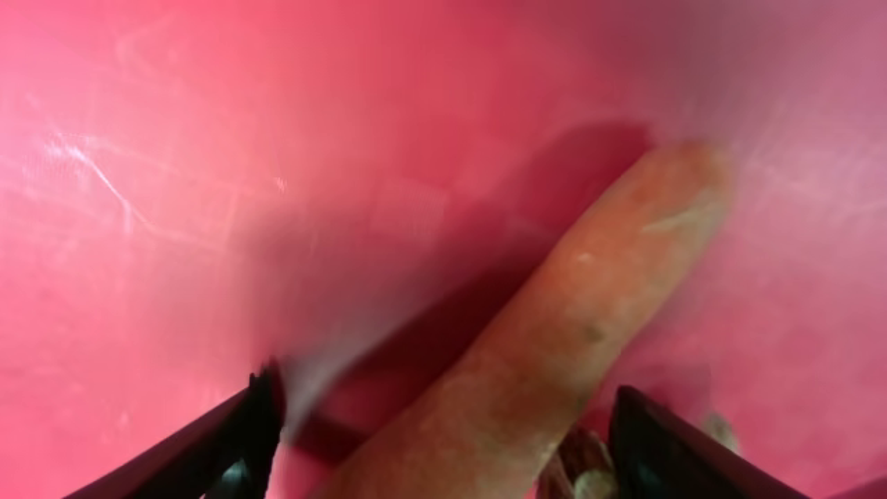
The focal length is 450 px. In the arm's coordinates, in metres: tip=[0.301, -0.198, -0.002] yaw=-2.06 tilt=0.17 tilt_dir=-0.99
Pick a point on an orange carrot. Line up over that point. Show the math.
Orange carrot: pixel (556, 345)
Spot straight below the gripper: (440, 409)
Error right in the picture ≈ 0.019 m
Error up in the picture ≈ 0.022 m
Picture right, in the arm's axes = (cos(yaw), sin(yaw)) = (cos(-2.06), sin(-2.06)) = (-0.470, -0.883)
Picture up, in the arm's axes = (-sin(yaw), cos(yaw)) = (0.883, -0.470)
Move = error right × picture right + error up × picture up = 0.019 × (-0.470, -0.883) + 0.022 × (0.883, -0.470) = (0.010, -0.027) m
Target = tip + move = (0.301, -0.198) + (0.010, -0.027) = (0.311, -0.225) m
Length of the move = √(0.010² + (-0.027)²) = 0.029 m
Lined up before the move (within 0.02 m)? 0.029 ≥ 0.02, so no
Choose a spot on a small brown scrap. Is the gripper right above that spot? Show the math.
Small brown scrap: pixel (589, 476)
Spot straight below the gripper: (440, 409)
Error right in the picture ≈ 0.032 m
Error up in the picture ≈ -0.013 m
Picture right, in the arm's axes = (cos(yaw), sin(yaw)) = (cos(-2.06), sin(-2.06)) = (-0.470, -0.883)
Picture up, in the arm's axes = (-sin(yaw), cos(yaw)) = (0.883, -0.470)
Move = error right × picture right + error up × picture up = 0.032 × (-0.470, -0.883) + (-0.013) × (0.883, -0.470) = (-0.027, -0.022) m
Target = tip + move = (0.301, -0.198) + (-0.027, -0.022) = (0.274, -0.220) m
Length of the move = √((-0.027)² + (-0.022)²) = 0.035 m
Lined up (within 0.02 m)? 0.035 ≥ 0.02, so no
